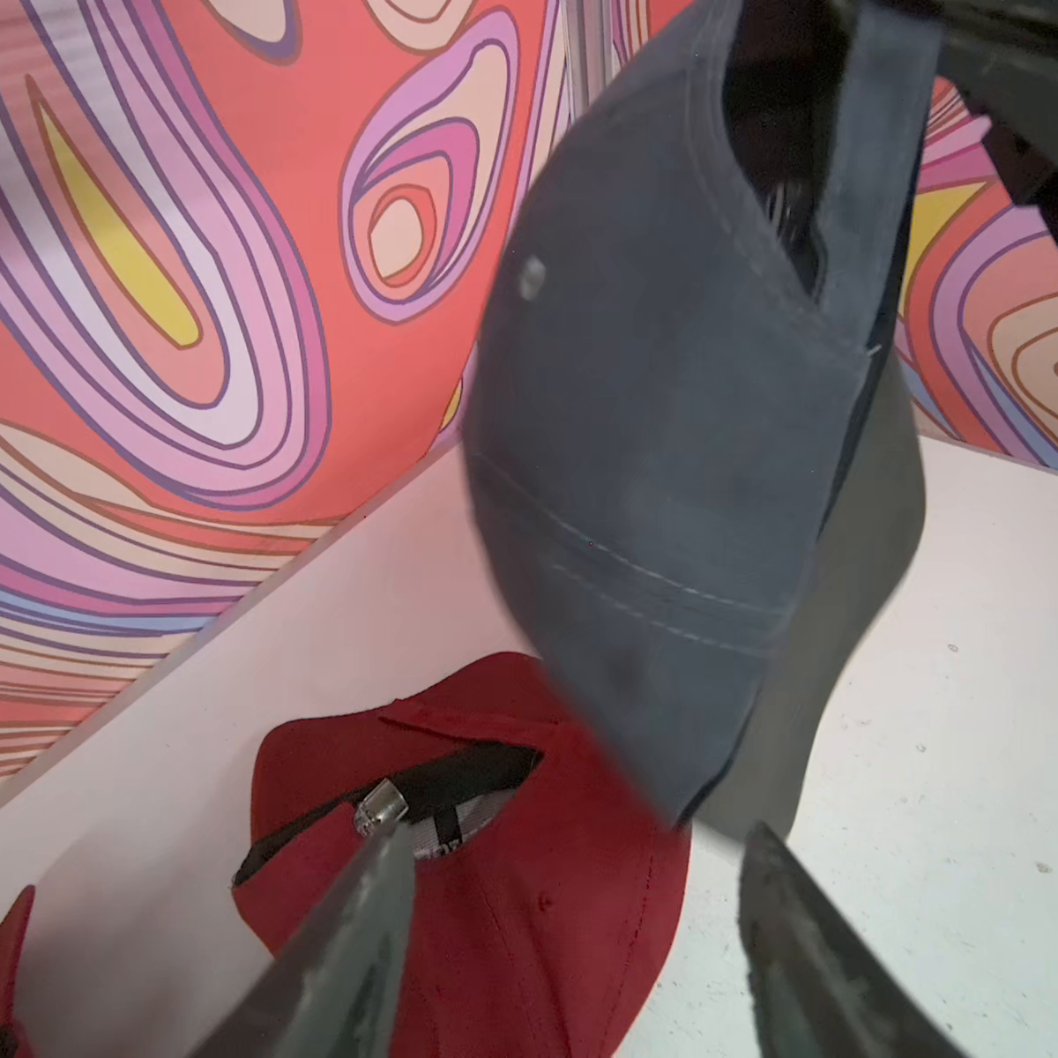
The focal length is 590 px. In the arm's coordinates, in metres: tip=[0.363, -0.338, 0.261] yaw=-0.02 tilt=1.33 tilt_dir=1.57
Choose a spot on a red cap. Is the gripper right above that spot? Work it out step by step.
Red cap: at (525, 924)
Where the gripper would land: below the image
Offset right in the image ≈ -0.037 m
Offset up in the image ≈ 0.051 m
Image right, in the arm's axes = (cos(yaw), sin(yaw)) = (cos(-0.02), sin(-0.02)) = (1.000, -0.020)
Image up, in the arm's axes = (-sin(yaw), cos(yaw)) = (0.020, 1.000)
Move = offset right · image right + offset up · image up = -0.037 · (1.000, -0.020) + 0.051 · (0.020, 1.000) = (-0.036, 0.052) m
Target = tip + move = (0.363, -0.338) + (-0.036, 0.052) = (0.327, -0.286) m
Distance to move = √((-0.036)² + 0.052²) = 0.063 m
Lined up (within 0.02 m)? 0.063 ≥ 0.02, so no
